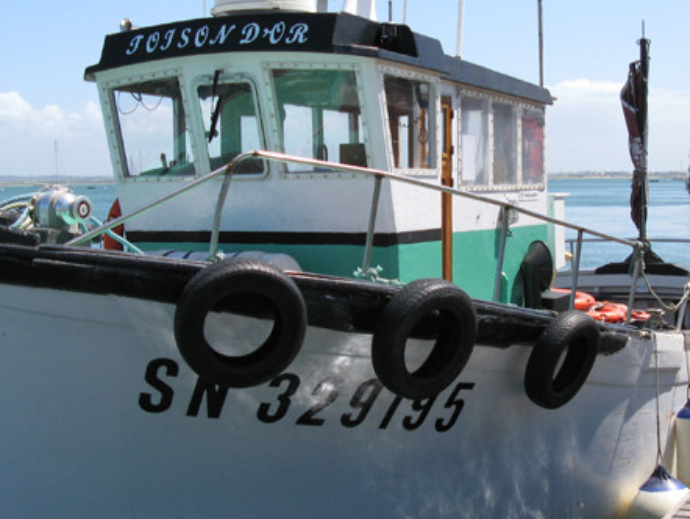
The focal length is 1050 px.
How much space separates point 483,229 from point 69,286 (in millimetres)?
3862

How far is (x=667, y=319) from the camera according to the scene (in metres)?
8.64

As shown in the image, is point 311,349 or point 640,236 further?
point 640,236

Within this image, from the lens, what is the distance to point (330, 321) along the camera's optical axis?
16.9 feet

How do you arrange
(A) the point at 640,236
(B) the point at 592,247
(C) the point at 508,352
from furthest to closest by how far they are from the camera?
(B) the point at 592,247 > (A) the point at 640,236 > (C) the point at 508,352

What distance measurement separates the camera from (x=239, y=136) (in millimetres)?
7087

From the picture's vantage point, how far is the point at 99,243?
8.83 meters

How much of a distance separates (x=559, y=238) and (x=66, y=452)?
652cm

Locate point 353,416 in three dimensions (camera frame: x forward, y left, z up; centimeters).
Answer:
(551, -5, -83)

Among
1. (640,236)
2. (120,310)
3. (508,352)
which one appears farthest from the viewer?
(640,236)

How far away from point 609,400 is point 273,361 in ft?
10.9

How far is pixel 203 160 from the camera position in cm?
712

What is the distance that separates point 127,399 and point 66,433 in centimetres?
32

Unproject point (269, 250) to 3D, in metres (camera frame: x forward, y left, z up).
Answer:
(6.92, 0.50, 0.06)

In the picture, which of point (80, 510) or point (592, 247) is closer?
point (80, 510)

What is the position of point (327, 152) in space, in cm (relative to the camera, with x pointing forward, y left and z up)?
(694, 12, 71)

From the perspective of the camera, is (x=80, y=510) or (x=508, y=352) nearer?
(x=80, y=510)

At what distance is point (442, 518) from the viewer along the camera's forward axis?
6.22m

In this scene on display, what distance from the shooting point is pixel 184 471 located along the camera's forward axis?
17.1 feet

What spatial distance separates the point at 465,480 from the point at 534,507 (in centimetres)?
87

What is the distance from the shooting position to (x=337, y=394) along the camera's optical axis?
540cm

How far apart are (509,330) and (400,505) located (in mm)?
1193

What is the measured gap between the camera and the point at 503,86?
841 cm
